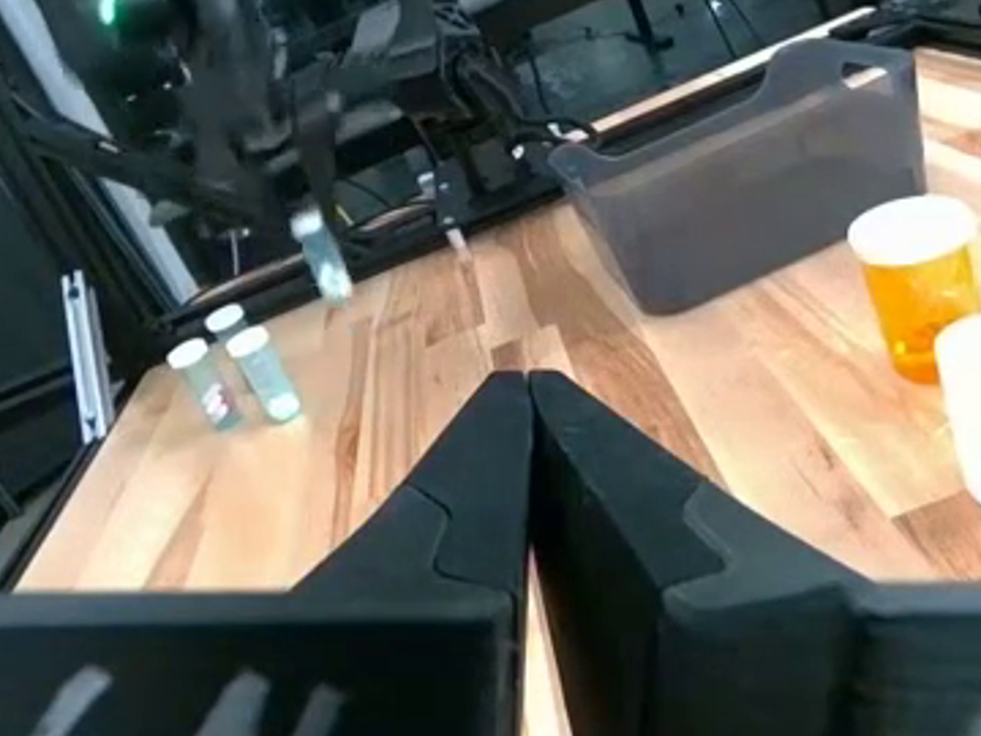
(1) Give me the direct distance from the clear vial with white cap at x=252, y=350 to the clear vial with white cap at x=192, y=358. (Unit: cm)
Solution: 5.6 cm
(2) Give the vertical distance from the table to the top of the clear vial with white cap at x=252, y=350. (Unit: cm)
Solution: 5.9 cm
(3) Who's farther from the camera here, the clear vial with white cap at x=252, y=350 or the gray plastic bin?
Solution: the clear vial with white cap
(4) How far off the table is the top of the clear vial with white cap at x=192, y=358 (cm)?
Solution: 5.9 cm
